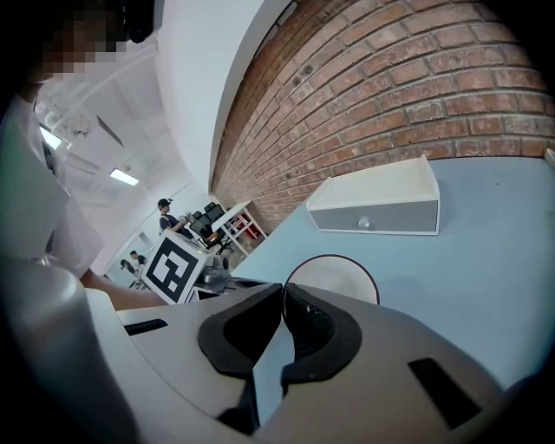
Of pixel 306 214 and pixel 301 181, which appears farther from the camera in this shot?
pixel 301 181

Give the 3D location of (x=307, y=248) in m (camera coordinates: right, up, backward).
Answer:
(0.056, -0.064, -0.302)

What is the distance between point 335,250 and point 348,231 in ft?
0.162

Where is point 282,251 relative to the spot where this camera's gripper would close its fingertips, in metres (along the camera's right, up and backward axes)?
(0.003, -0.028, -0.245)

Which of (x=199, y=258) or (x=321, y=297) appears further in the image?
(x=199, y=258)

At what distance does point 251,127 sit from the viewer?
27.93 inches

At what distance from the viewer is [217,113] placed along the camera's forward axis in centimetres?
61.0

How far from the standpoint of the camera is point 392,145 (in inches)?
12.49

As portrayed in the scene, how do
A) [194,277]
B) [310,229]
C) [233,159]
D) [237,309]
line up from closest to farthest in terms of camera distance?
[237,309]
[194,277]
[310,229]
[233,159]

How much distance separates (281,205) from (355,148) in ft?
2.565

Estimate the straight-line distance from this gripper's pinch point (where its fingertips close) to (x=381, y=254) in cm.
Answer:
17.9

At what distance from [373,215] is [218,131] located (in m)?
1.136

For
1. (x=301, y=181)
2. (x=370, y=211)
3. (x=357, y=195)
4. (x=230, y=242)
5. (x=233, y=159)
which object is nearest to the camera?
(x=370, y=211)

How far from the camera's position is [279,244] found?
1.266 feet

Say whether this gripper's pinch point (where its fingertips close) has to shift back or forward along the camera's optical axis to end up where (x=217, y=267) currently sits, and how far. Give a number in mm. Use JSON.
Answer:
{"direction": "forward", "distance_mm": 53}

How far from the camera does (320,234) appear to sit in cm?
31.3

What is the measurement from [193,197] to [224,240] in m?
1.902

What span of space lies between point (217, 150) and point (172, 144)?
2952 millimetres

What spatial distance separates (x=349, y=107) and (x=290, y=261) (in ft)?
1.695

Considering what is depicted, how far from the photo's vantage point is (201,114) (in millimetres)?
729

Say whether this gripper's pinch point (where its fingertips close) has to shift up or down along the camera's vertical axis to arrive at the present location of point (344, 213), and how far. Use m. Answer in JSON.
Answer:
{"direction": "up", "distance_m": 0.067}

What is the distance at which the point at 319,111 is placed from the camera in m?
0.408

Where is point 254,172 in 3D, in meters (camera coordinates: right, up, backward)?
(-0.250, 0.424, -1.079)

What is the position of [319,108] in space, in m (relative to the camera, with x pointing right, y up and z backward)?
(0.136, 0.425, -0.399)

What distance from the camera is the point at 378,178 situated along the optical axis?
21.6 cm

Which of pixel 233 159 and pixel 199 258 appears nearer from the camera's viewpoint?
pixel 199 258

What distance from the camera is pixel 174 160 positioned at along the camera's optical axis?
317.2 centimetres
